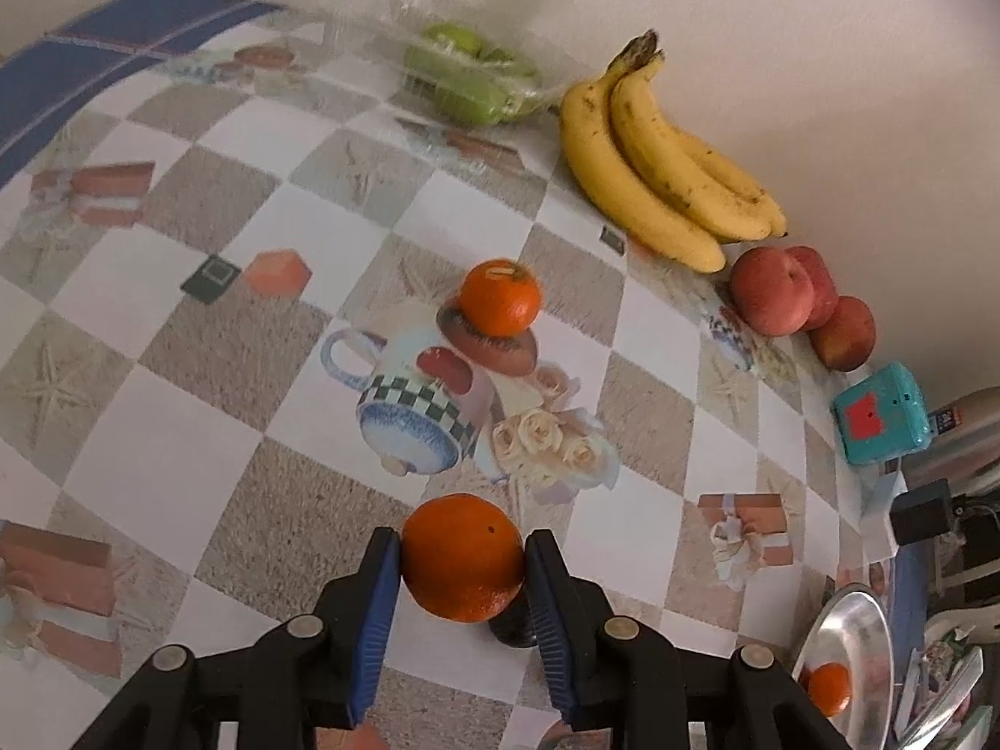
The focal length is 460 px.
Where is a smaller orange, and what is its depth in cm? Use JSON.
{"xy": [501, 292], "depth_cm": 19.7}
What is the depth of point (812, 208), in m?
0.321
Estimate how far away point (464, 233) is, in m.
0.239
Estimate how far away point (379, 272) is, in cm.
21.3
